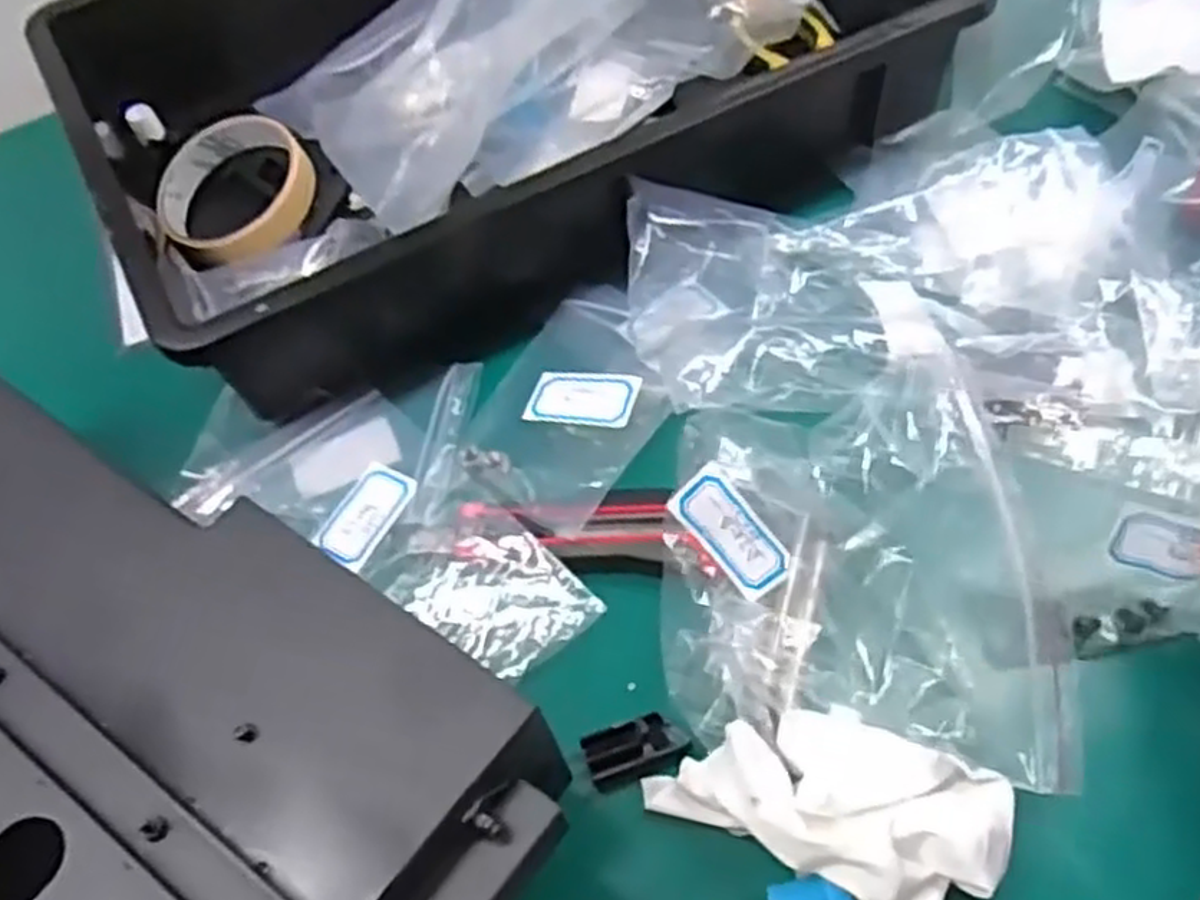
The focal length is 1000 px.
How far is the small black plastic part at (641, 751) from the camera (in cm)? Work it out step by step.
Edges: (586, 769), (683, 734)
Real size ≈ 4.0 cm
Apparent size = √((683 − 586)² + (769 − 734)²) = 103 px
Distance = focal length × real size / apparent size = 1000 × 4.0 / 103 = 38.8 cm
